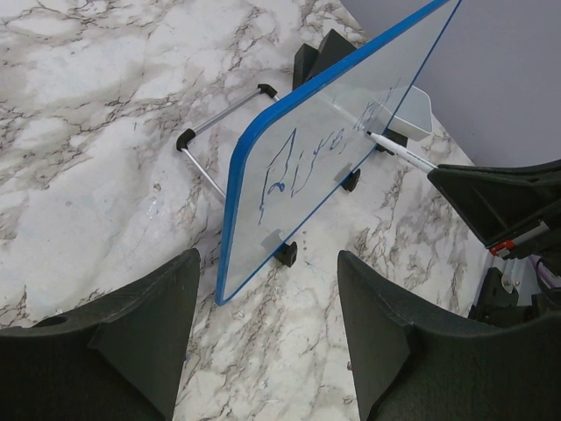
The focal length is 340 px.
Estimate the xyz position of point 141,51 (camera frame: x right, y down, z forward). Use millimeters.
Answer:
(-150, -173, 361)

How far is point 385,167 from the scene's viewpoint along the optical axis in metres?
0.498

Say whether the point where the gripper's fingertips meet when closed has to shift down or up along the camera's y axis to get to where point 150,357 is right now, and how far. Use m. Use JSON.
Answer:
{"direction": "down", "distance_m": 0.020}

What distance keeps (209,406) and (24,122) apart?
28.9 centimetres

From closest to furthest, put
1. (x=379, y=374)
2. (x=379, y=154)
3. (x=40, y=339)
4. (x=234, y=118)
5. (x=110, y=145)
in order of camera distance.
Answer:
(x=40, y=339), (x=379, y=374), (x=110, y=145), (x=234, y=118), (x=379, y=154)

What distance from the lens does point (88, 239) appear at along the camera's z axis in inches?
11.22

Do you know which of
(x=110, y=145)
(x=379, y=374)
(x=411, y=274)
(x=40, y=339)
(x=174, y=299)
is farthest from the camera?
(x=411, y=274)

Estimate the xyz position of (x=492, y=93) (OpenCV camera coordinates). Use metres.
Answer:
(0.348, -0.202, 0.567)

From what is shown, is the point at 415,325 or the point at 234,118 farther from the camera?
the point at 234,118

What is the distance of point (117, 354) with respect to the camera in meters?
0.075

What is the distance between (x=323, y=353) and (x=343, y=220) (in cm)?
15.9

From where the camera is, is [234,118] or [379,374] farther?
[234,118]

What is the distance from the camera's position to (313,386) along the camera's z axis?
0.346 metres

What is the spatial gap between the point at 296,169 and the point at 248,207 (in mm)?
49

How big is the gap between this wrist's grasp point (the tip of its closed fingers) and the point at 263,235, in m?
0.118

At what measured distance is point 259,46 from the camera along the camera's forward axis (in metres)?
0.445

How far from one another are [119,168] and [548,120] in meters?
0.636

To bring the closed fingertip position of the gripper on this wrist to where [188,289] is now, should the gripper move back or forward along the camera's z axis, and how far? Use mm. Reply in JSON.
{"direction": "back", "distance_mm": 18}

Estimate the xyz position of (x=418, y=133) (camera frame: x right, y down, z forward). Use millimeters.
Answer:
(176, -105, 444)

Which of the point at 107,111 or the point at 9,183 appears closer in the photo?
the point at 9,183

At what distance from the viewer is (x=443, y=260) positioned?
502mm

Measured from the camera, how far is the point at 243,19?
446 mm

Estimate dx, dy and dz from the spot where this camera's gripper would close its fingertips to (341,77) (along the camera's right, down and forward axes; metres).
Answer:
(0.037, -0.091, 0.032)

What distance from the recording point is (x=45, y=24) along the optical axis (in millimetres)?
320

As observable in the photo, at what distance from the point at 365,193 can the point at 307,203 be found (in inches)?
6.49

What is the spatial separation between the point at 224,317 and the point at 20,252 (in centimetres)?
17.3

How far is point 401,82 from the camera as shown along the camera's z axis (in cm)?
30.6
